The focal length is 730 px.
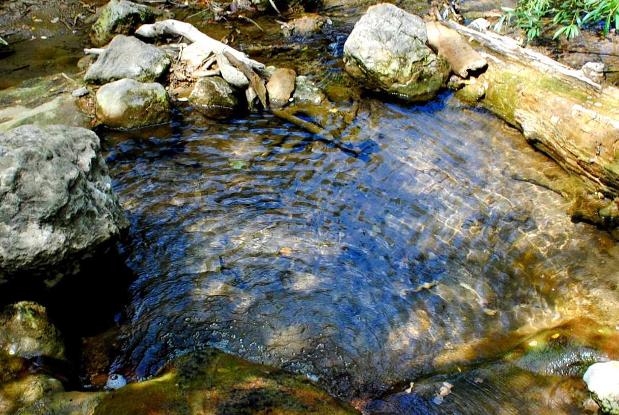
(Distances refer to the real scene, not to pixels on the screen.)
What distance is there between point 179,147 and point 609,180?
10.4 ft

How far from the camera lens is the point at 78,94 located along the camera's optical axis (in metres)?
6.20

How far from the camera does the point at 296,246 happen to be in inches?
189

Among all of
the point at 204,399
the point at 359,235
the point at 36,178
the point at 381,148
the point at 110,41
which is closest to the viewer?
the point at 204,399

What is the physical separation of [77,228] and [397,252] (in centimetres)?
204

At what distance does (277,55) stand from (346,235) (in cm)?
275

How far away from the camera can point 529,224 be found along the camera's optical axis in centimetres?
500

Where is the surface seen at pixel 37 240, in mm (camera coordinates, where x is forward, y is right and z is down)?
(3824, -1431, 173)

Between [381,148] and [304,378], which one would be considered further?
[381,148]

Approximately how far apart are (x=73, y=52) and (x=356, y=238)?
3864 mm

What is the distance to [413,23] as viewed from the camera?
6503 mm

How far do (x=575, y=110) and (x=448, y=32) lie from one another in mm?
1687

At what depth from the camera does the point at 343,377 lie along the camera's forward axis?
3.89m

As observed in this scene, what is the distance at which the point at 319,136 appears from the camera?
19.7 feet

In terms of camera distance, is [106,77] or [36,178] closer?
[36,178]

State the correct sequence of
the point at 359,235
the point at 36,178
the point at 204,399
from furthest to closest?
the point at 359,235, the point at 36,178, the point at 204,399

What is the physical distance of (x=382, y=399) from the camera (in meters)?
3.75

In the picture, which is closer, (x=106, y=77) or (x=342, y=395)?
(x=342, y=395)

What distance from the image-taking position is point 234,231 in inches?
192

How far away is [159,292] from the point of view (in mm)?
4363

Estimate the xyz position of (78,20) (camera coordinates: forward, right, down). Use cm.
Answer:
(778, -249, -202)

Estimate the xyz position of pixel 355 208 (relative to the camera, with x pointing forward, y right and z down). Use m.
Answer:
(5.22, 0.33, 0.00)

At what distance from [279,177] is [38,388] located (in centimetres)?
253
